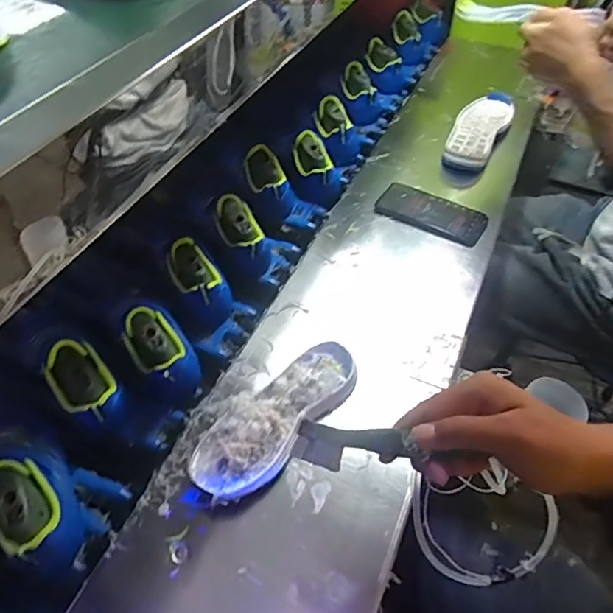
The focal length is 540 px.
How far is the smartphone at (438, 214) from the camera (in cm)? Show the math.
Edge pixels: (380, 195), (482, 234)
Actual size parallel to the image plane ~ 16.5 cm
Size in the image = sqrt((482 - 380)**2 + (234 - 195)**2) = 109 px
Distance = focal length * actual size / size in the image = 540 * 16.5 / 109 = 81.7 cm
